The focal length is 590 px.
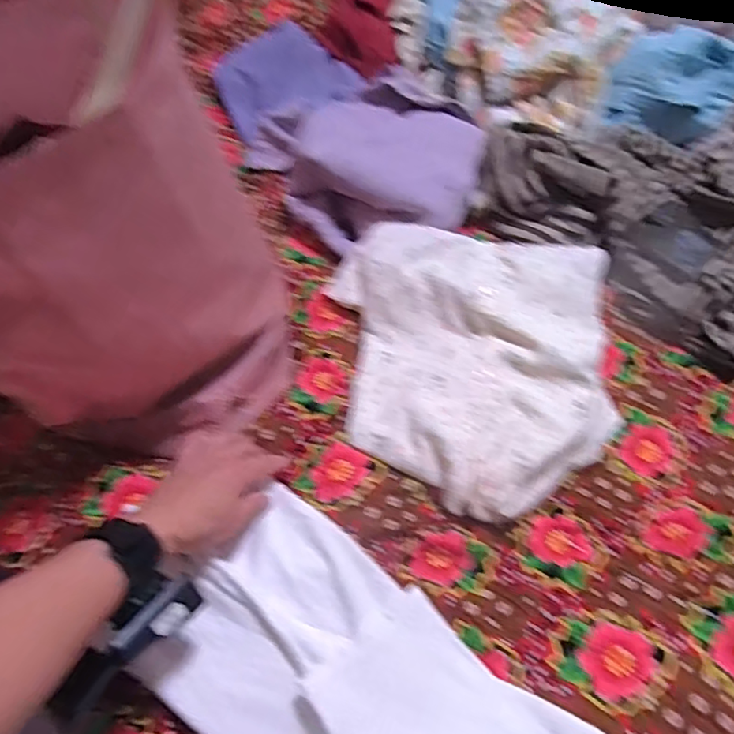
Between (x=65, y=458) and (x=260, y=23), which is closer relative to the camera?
(x=65, y=458)

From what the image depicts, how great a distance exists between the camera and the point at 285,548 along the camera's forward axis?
0.52 meters

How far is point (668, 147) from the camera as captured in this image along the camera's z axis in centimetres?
73.3

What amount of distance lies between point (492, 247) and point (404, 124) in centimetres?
21.4

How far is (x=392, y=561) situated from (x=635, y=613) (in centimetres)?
21.1

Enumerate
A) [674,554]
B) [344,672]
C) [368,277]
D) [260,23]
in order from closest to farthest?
[344,672], [674,554], [368,277], [260,23]

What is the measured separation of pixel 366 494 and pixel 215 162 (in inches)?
12.52

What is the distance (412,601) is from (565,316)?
311 millimetres

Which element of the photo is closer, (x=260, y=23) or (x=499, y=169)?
(x=499, y=169)

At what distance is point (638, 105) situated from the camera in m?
0.73

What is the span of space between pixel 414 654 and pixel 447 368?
26.0cm

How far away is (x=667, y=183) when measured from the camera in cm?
72.9

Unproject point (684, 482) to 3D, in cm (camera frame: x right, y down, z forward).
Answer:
(30.9, 11.3, 57.1)

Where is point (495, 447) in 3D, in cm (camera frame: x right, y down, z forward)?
(12.1, 7.6, 55.2)

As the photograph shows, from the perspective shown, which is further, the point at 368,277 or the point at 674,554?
the point at 368,277

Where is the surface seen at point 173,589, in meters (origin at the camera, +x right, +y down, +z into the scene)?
(-0.143, 0.164, 0.433)

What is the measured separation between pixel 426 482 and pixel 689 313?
0.34 m

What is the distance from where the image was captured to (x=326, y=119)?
71.1 cm

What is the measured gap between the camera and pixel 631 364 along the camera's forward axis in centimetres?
64.8

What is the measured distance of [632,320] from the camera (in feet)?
2.20

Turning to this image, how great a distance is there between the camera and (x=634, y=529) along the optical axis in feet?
1.80

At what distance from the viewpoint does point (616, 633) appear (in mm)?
488

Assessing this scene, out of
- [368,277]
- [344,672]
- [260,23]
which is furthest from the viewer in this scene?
[260,23]
